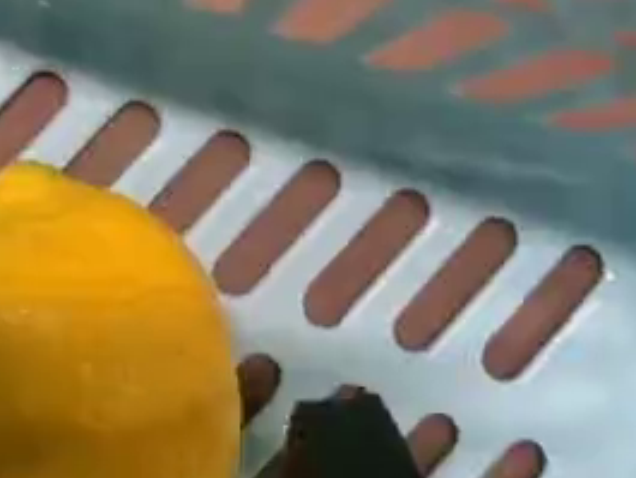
Depth estimate for the point at x=51, y=404, please. Use a full sentence.
Answer: The point at x=51, y=404 is at a depth of 0.151 metres.
Depth to the point at x=411, y=306, please. Use a full sentence.
Answer: From where the picture was taken, the point at x=411, y=306 is about 0.225 metres away.
Do you think the point at x=601, y=8 or the point at x=308, y=318 is closer to the camera? Use a full sentence.
Answer: In the comparison between the point at x=601, y=8 and the point at x=308, y=318, the closer to the camera is the point at x=601, y=8.
Checking: how far is the point at x=130, y=82 from the point at x=282, y=236? Use a full sentence.
Answer: The distance separating the point at x=130, y=82 and the point at x=282, y=236 is roughly 0.049 metres.
Does the point at x=282, y=236 fall at a range of less than 0.31 metres from the camera? (yes/no)
Answer: Yes.
